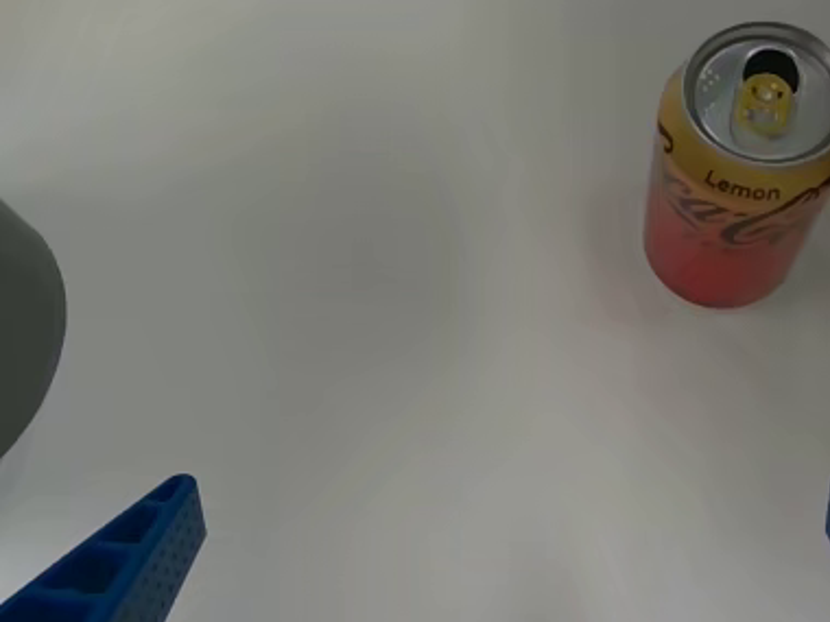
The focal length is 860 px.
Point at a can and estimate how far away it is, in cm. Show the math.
Pixel: (743, 149)
Edge pixels: (657, 113), (821, 209)
Span in pixels = sqrt((821 - 657)^2 + (209 - 113)^2) = 190 px
True span ≈ 6.3 cm
Distance = focal length * true span / span in pixels = 860 * 6.3 / 190 = 28.5 cm
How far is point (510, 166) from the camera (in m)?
0.406
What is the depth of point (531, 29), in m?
0.436
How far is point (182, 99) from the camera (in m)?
0.437
